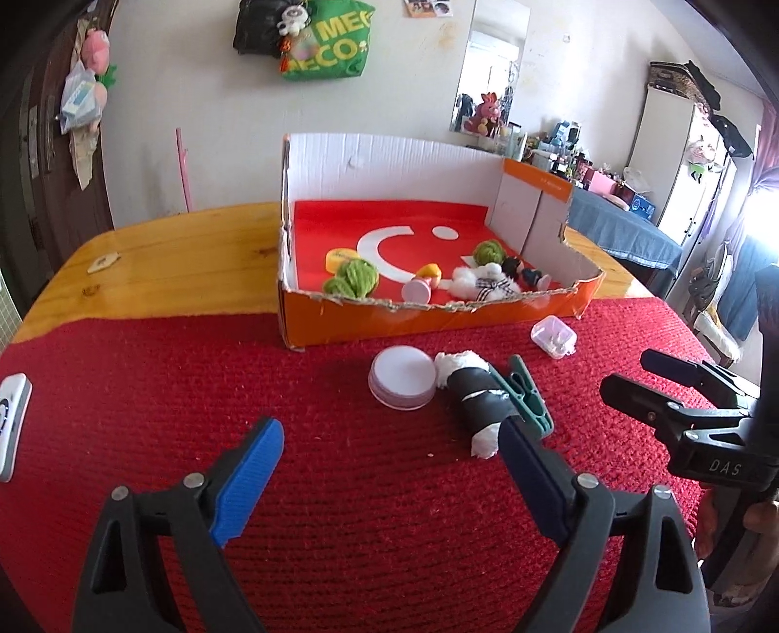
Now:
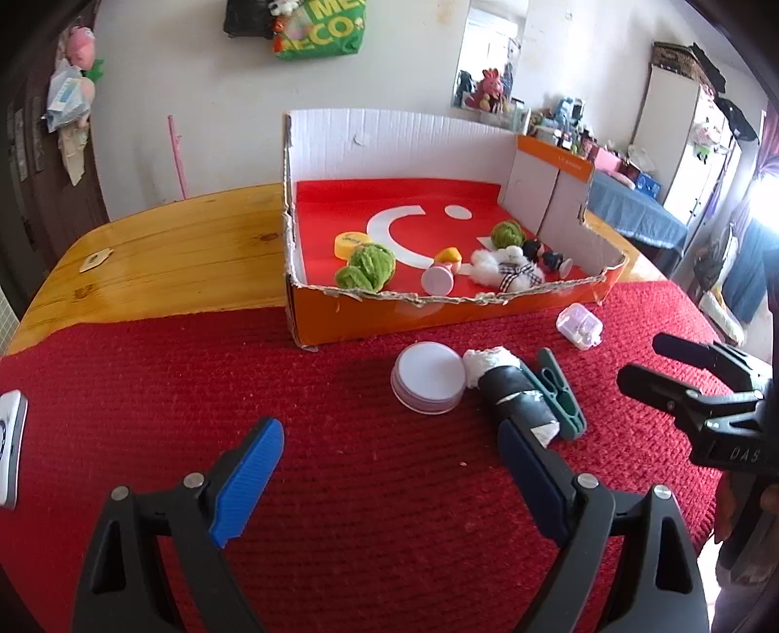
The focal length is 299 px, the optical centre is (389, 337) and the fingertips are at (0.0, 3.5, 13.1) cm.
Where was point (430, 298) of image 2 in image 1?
[403, 304]
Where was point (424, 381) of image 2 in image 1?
[397, 379]
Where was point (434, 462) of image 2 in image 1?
[403, 452]
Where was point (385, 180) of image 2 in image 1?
[378, 202]
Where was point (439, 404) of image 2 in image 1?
[411, 401]
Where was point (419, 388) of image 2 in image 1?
[393, 385]
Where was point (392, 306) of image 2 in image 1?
[370, 311]
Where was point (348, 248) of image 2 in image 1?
[337, 262]
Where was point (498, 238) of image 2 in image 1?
[480, 256]
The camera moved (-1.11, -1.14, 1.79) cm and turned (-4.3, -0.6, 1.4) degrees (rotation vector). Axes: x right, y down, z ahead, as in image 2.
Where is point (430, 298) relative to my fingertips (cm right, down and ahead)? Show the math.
Same point in image 1: (403, 304)
Lens distortion: small
Corrected for the turn = (403, 304) rotated by (4.3, 0.6, -1.4) degrees = (405, 281)
Shift in x = 405 - 430 = -25 px
Pixels from centre = 405 - 389 = 16 px
Depth = (focal length * move right - pixels from centre * move ahead) / shift = (299 * (-1.11) - 16 * 1.79) / (-25) = (-331.89 - 28.64) / (-25) = -360.53 / (-25) = 14.4 cm
Right of the camera = (x - centre x) * depth / focal length = (430 - 389) * 14.4 / 299 = 2.0 cm
Down from the camera = (y - centre y) * depth / focal length = (298 - 337) * 14.4 / 299 = -1.9 cm
Offset = (right, down, depth) - fingertips = (2.0, -1.9, 14.4) - (0.0, 3.5, 13.1) = (2.0, -5.4, 1.3) cm
Between the fingers? no
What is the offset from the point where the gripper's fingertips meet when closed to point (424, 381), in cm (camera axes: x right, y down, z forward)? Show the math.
Same point in image 1: (397, 379)
Lens distortion: small
Corrected for the turn = (397, 379) rotated by (4.3, 0.6, -1.4) degrees = (401, 356)
Shift in y = 356 - 381 = -25 px
Pixels from centre = 356 - 337 = 19 px
Depth = (focal length * move down - pixels from centre * move ahead) / shift = (299 * (-1.14) - 19 * 1.79) / (-25) = (-340.86 - 34.01) / (-25) = -374.87 / (-25) = 15.0 cm
Right of the camera = (x - centre x) * depth / focal length = (424 - 389) * 15.0 / 299 = 1.8 cm
Down from the camera = (y - centre y) * depth / focal length = (381 - 337) * 15.0 / 299 = 2.2 cm
Offset = (right, down, depth) - fingertips = (1.8, 2.2, 15.0) - (0.0, 3.5, 13.1) = (1.8, -1.3, 1.9) cm
Between the fingers? no
